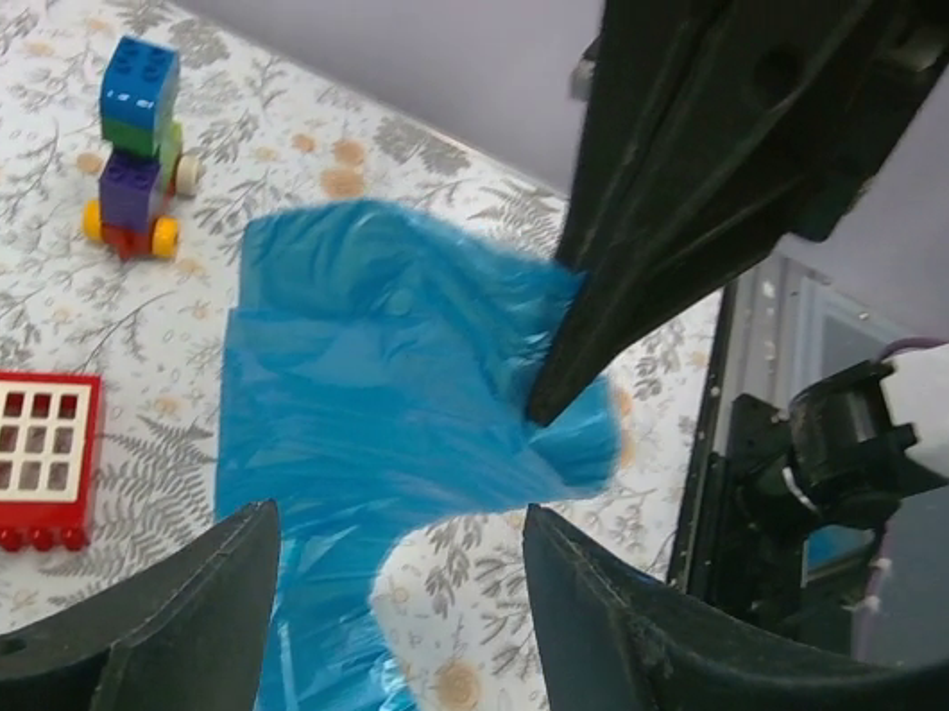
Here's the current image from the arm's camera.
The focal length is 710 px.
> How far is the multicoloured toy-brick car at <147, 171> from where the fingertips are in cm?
39.3 cm
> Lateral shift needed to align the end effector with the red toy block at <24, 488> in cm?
20.8 cm to the left
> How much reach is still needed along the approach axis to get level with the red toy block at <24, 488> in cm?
13.8 cm
